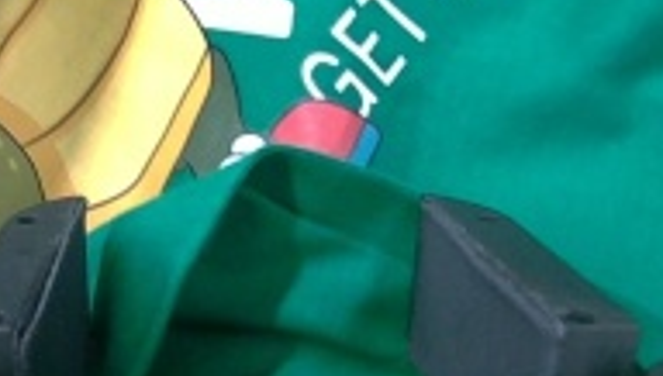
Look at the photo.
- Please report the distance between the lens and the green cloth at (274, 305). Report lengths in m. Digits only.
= 0.110
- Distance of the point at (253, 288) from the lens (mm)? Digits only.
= 110
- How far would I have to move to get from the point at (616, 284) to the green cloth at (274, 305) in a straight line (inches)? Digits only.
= 1.8
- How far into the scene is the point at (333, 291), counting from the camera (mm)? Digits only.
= 110
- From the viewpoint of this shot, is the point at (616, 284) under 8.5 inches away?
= Yep
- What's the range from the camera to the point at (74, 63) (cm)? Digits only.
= 15.5
